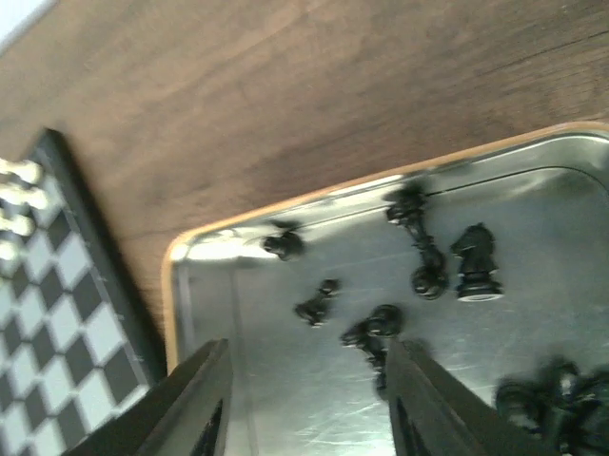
How much distance separates the camera from pixel <165, 232>? Roughly is fine.
approx. 256 mm
Where along the depth axis is pixel <553, 17>, counting from the camera? Roughly is fine.
approx. 159 mm
Relative to the camera, is pixel <383, 76> nearer than pixel <76, 89>?
yes
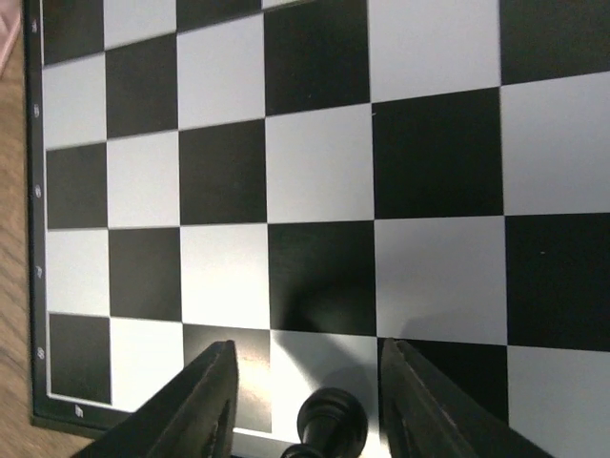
How much distance separates the camera from pixel <246, 397>? Roughly is fine.
approx. 113 mm
Where along the depth axis is pixel <154, 25>, counting from the camera? Roughly is fine.
approx. 125 mm
Relative to the camera, is pixel <232, 47> nearer than pixel <71, 408>?
yes
